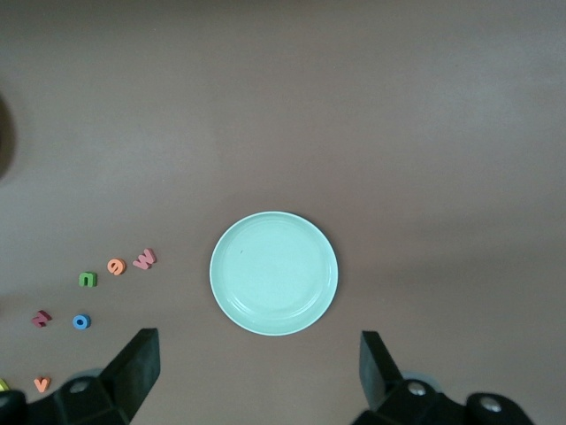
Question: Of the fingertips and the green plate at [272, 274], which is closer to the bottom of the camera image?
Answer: the fingertips

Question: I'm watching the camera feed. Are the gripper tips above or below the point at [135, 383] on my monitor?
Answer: above

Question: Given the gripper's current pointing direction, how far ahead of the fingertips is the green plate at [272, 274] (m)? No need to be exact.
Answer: 0.38 m

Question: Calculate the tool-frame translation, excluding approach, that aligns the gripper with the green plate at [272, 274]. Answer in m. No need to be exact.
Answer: left 0.01 m, down 0.08 m

